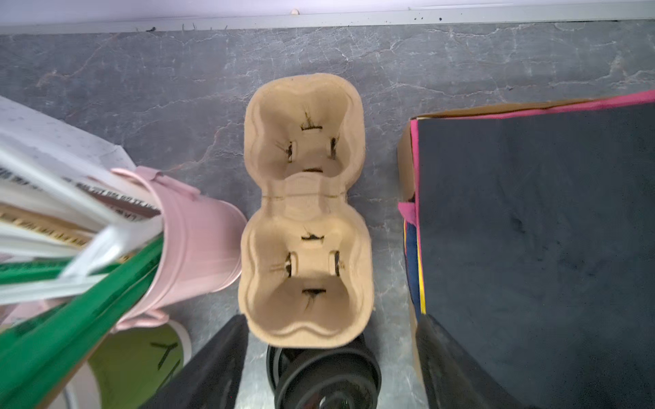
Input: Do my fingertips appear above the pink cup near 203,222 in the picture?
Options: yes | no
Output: no
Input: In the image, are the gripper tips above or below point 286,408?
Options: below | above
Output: above
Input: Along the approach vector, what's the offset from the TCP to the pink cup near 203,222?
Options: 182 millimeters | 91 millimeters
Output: 91 millimeters
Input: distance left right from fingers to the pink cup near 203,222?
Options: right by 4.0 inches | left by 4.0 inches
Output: left by 4.0 inches
